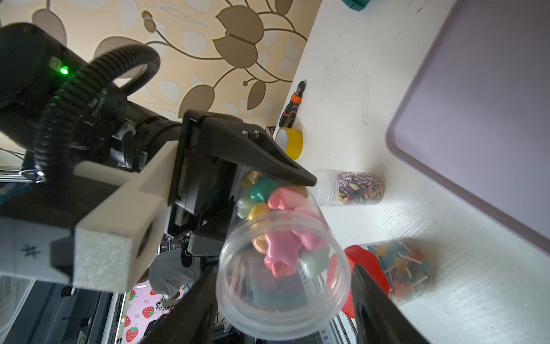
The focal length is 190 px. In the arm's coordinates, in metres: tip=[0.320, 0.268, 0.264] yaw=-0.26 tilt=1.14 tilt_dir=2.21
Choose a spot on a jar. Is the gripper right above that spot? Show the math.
Jar: at (342, 188)
Going straight down, the gripper lands at: (300, 273)
Error right in the picture ≈ -0.116 m, after correcting for the viewing angle (in raw pixels, the point is right of the landing spot)
Error up in the picture ≈ 0.050 m
Picture right, in the arm's axes = (cos(yaw), sin(yaw)) = (cos(-0.26), sin(-0.26)) = (0.966, -0.257)
Picture up, in the arm's axes = (-sin(yaw), cos(yaw)) = (0.257, 0.966)
Move = error right * picture right + error up * picture up = -0.116 * (0.966, -0.257) + 0.050 * (0.257, 0.966) = (-0.099, 0.078) m
New position = tip + move = (0.320, 0.268) + (-0.099, 0.078) = (0.221, 0.346) m
Distance to move = sqrt((-0.099)^2 + 0.078^2) = 0.126 m
Lined up (within 0.02 m)? 0.126 >= 0.02, so no
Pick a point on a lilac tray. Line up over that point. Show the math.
Lilac tray: at (468, 129)
Going straight down, the gripper lands at: (300, 273)
Error right in the picture ≈ 0.009 m
Error up in the picture ≈ 0.112 m
Picture right, in the arm's axes = (cos(yaw), sin(yaw)) = (cos(-0.26), sin(-0.26)) = (0.966, -0.257)
Picture up, in the arm's axes = (-sin(yaw), cos(yaw)) = (0.257, 0.966)
Move = error right * picture right + error up * picture up = 0.009 * (0.966, -0.257) + 0.112 * (0.257, 0.966) = (0.037, 0.106) m
New position = tip + move = (0.320, 0.268) + (0.037, 0.106) = (0.357, 0.374) m
Distance to move = sqrt(0.037^2 + 0.106^2) = 0.112 m
Lined up before the move (within 0.02 m)? 0.112 >= 0.02, so no
